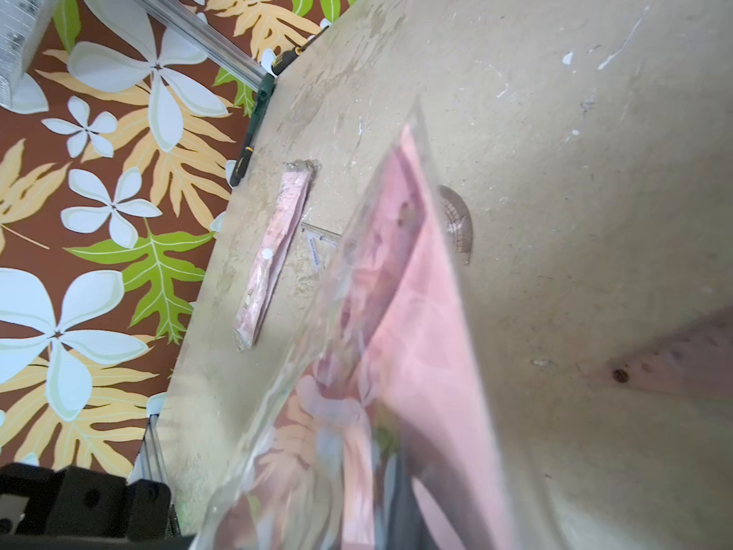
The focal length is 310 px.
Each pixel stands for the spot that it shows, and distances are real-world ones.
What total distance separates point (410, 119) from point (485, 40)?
2.84 inches

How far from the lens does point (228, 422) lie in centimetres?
36.7

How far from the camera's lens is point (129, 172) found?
1.887 ft

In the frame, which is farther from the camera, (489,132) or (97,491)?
(489,132)

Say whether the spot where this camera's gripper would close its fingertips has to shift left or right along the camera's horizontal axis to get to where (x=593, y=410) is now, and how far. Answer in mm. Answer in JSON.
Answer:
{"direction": "right", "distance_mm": 95}

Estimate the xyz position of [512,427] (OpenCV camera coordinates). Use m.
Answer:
(0.069, 0.067, 0.149)

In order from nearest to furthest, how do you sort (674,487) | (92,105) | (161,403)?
(674,487), (92,105), (161,403)

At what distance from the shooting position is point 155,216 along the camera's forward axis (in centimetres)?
60.9

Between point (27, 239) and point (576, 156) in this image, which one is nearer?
point (576, 156)

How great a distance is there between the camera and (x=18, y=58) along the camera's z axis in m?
0.372

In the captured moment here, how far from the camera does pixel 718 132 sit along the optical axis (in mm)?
126

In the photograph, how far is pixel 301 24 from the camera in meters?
0.554

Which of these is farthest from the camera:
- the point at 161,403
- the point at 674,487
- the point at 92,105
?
the point at 161,403

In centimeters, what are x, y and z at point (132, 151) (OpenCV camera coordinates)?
(-45.2, -22.2, 57.7)

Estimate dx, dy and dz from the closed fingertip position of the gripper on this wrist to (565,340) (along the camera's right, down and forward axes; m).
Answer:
(0.093, -0.023, 0.048)

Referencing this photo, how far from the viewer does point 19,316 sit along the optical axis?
19.39 inches

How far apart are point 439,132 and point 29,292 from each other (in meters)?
0.689

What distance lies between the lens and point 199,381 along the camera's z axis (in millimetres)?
480

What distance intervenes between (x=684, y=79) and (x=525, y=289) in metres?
0.105

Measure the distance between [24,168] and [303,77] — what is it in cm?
47.8

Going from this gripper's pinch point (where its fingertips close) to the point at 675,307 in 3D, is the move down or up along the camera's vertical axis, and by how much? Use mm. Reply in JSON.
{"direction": "up", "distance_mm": 39}

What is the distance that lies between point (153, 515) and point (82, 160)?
0.639m

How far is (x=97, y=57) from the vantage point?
533mm

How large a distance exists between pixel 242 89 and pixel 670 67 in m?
0.766

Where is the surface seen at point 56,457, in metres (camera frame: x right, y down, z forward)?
(-0.561, 0.307, 0.537)

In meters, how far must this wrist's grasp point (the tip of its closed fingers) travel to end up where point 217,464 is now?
0.352

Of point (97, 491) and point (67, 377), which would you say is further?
point (67, 377)
